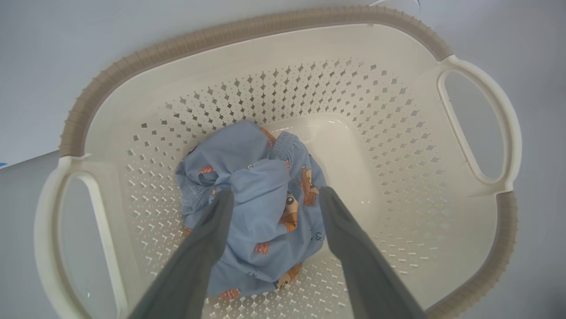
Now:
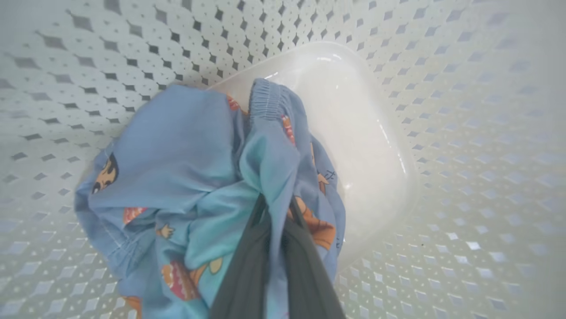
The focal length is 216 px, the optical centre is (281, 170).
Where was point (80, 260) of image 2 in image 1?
[166, 196]
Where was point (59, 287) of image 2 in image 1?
[156, 202]
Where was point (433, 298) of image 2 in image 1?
hidden
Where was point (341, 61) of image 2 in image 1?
[337, 126]
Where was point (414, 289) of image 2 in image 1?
hidden
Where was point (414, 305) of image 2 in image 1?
hidden
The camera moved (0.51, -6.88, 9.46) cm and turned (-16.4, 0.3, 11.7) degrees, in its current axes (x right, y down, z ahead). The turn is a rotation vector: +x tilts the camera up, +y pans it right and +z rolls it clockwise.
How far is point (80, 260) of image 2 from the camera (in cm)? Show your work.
In image 1: (166, 196)
Lens distortion: too large to triangulate
Estimated depth: about 12.7 cm
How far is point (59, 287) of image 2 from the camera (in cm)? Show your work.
In image 1: (156, 202)
Lens distortion: too large to triangulate
Estimated depth: about 11.1 cm
